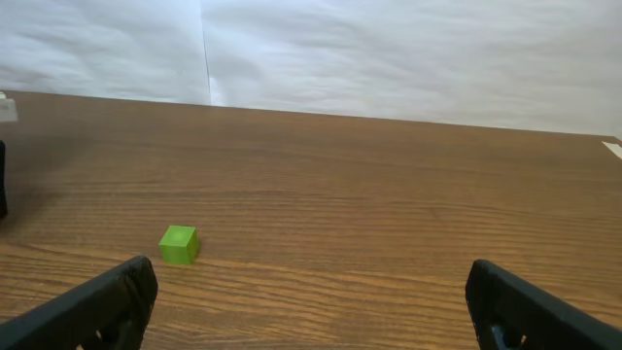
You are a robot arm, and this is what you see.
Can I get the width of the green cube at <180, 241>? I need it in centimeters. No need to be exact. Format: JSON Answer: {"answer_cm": 4}
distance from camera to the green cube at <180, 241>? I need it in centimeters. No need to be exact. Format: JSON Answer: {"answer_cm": 30}
